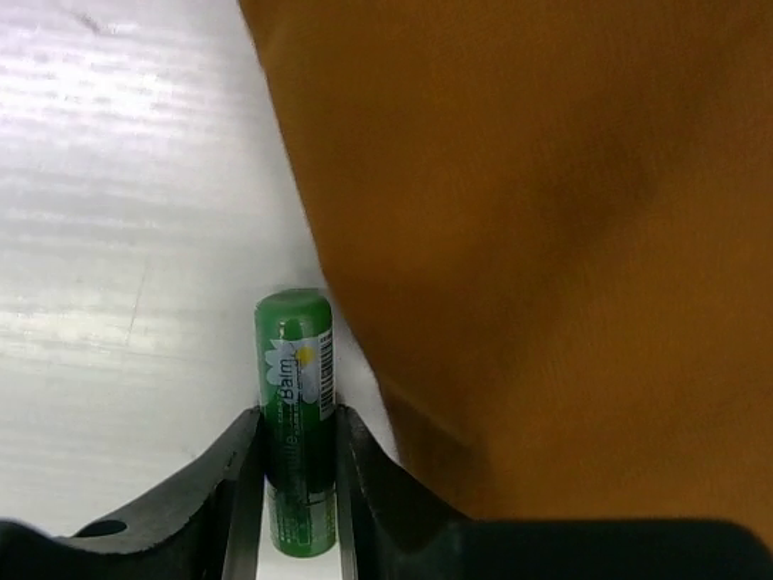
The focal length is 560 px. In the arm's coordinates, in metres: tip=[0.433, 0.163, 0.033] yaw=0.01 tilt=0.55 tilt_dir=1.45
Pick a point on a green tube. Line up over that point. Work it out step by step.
Green tube: pixel (293, 363)
Spot straight below the gripper: (301, 417)
Offset right in the image ≈ -0.002 m
Offset up in the image ≈ 0.022 m
Image right, in the arm's axes = (cos(yaw), sin(yaw)) = (cos(0.01), sin(0.01)) = (1.000, 0.010)
Image up, in the arm's axes = (-sin(yaw), cos(yaw)) = (-0.010, 1.000)
Move = offset right × image right + offset up × image up = -0.002 × (1.000, 0.010) + 0.022 × (-0.010, 1.000) = (-0.002, 0.022) m
Target = tip + move = (0.433, 0.163) + (-0.002, 0.022) = (0.431, 0.185) m
Distance to move = √((-0.002)² + 0.022²) = 0.022 m
Lined up before the move (within 0.02 m)? 0.022 ≥ 0.02, so no
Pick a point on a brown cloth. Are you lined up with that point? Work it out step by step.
Brown cloth: pixel (546, 213)
Spot straight below the gripper: (301, 417)
Offset right in the image ≈ 0.053 m
Offset up in the image ≈ 0.053 m
Image right, in the arm's axes = (cos(yaw), sin(yaw)) = (cos(0.01), sin(0.01)) = (1.000, 0.010)
Image up, in the arm's axes = (-sin(yaw), cos(yaw)) = (-0.010, 1.000)
Move = offset right × image right + offset up × image up = 0.053 × (1.000, 0.010) + 0.053 × (-0.010, 1.000) = (0.052, 0.054) m
Target = tip + move = (0.433, 0.163) + (0.052, 0.054) = (0.485, 0.217) m
Distance to move = √(0.052² + 0.054²) = 0.075 m
Lined up (within 0.02 m)? 0.075 ≥ 0.02, so no
